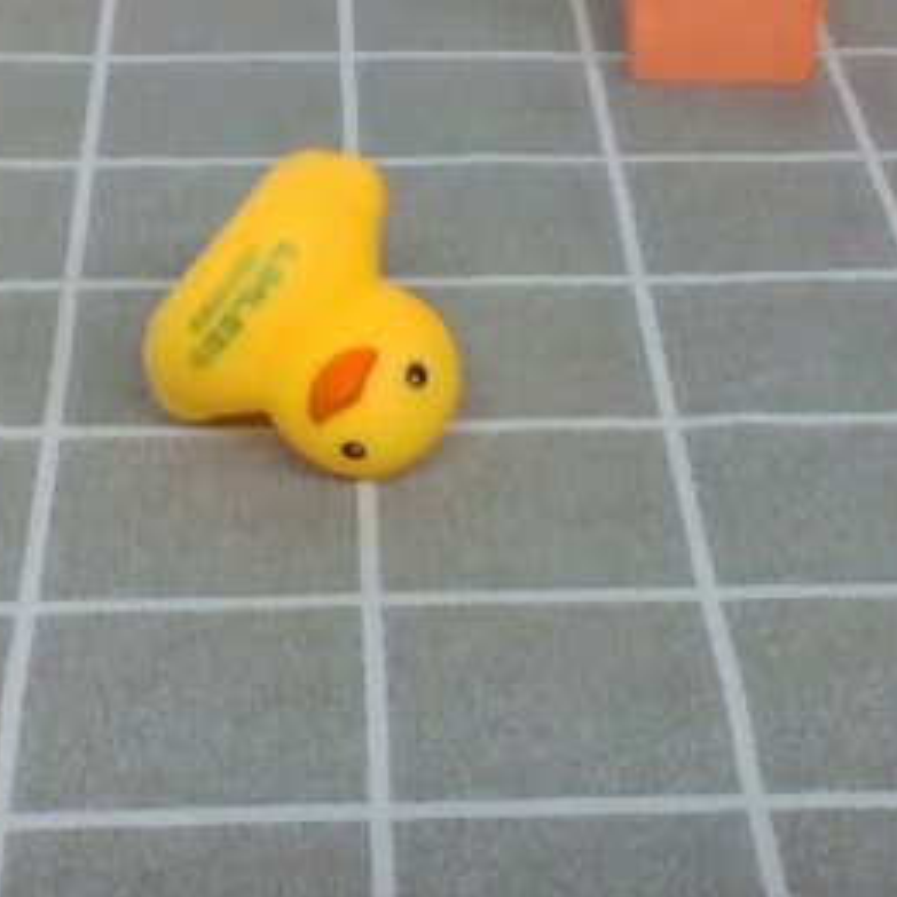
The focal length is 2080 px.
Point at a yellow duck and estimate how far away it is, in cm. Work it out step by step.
Position in the image: (286, 328)
Edge pixels: (212, 240), (441, 432)
Apparent size = sqrt((441 - 212)**2 + (432 - 240)**2) = 299 px
Physical size ~ 4.5 cm
Depth = focal length * physical size / apparent size = 2080 * 4.5 / 299 = 31.3 cm
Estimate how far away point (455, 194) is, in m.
0.382
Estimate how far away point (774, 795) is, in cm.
27.4
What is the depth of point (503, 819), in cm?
27.1
